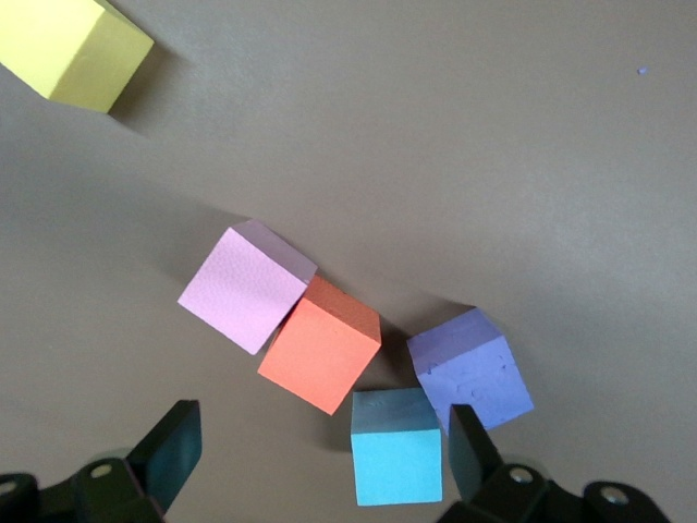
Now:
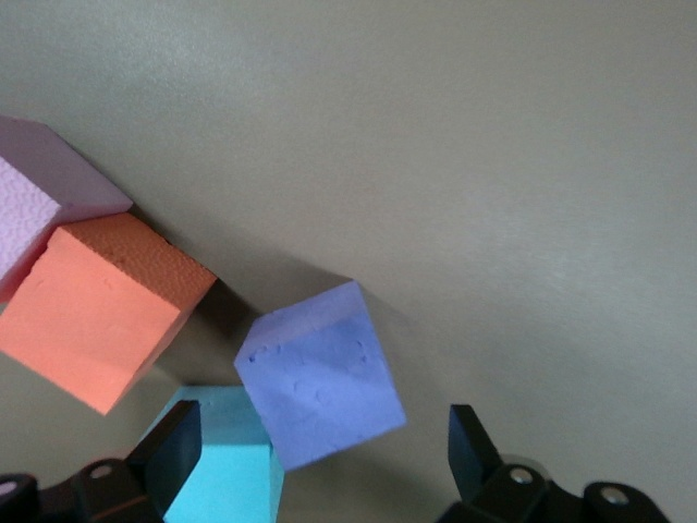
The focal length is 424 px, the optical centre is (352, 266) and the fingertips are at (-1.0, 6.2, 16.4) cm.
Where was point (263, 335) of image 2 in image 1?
[425, 354]
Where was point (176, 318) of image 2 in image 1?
[377, 349]
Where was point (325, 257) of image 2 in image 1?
[454, 292]
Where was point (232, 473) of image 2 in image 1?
[415, 449]
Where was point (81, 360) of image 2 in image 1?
[317, 381]
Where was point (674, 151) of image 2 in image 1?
out of view
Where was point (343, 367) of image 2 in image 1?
[490, 374]
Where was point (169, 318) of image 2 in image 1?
[373, 350]
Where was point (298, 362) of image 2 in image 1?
[459, 372]
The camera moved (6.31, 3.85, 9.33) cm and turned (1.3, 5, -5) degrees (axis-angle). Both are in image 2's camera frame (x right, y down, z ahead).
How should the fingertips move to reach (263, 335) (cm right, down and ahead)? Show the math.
Same point in image 1: (425, 354)
Lens distortion: small
Without the rotation = (425, 354) rotated by (-1.3, -5, 5) degrees = (379, 368)
Disparity in x = 379 - 263 = 116 px
Pixels from centre = 379 - 352 = 27 px
Depth = (focal length · move right - pixels from centre · move ahead) / disparity = (424 · 6.31 - 27 · 9.33) / 116 = (2675.44 - 251.91) / 116 = 2423.53 / 116 = 20.9 cm
Right of the camera = (x - centre x) · depth / focal length = (263 - 352) · 20.9 / 424 = -4.4 cm
Down from the camera = (y - centre y) · depth / focal length = (335 - 266) · 20.9 / 424 = 3.4 cm
Offset = (right, down, depth) - fingertips = (-4.4, 3.4, 20.9) - (-1.0, 6.2, 16.4) = (-3.4, -2.8, 4.5) cm
Between the fingers? no
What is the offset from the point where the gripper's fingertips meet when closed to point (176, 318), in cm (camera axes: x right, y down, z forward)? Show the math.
Same point in image 1: (377, 349)
Lens distortion: small
Without the rotation = (377, 349) rotated by (-1.3, -5, 5) degrees = (332, 359)
Disparity in x = 332 - 176 = 156 px
Pixels from centre = 332 - 352 = -20 px
Depth = (focal length · move right - pixels from centre · move ahead) / disparity = (424 · 6.31 - (-20) · 9.33) / 156 = (2675.44 - (-186.6)) / 156 = 2862.04 / 156 = 18.3 cm
Right of the camera = (x - centre x) · depth / focal length = (176 - 352) · 18.3 / 424 = -7.6 cm
Down from the camera = (y - centre y) · depth / focal length = (318 - 266) · 18.3 / 424 = 2.2 cm
Offset = (right, down, depth) - fingertips = (-7.6, 2.2, 18.3) - (-1.0, 6.2, 16.4) = (-6.6, -4.0, 1.9) cm
Between the fingers? no
